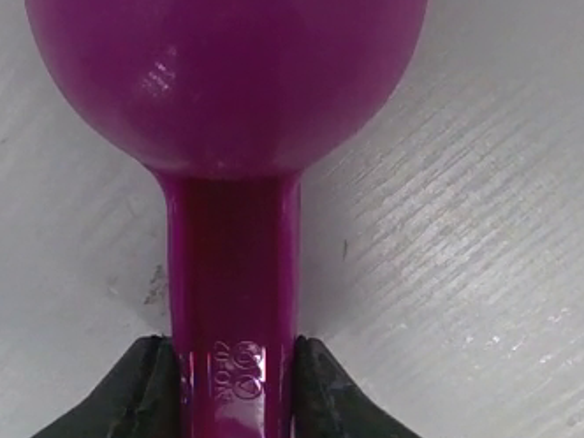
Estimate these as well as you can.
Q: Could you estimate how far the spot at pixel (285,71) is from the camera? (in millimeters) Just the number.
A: 102
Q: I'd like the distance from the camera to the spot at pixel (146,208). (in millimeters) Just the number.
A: 146
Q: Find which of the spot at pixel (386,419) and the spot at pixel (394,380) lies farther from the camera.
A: spot at pixel (394,380)
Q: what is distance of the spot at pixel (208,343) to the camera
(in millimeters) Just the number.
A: 123
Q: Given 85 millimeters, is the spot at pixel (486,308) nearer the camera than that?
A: no
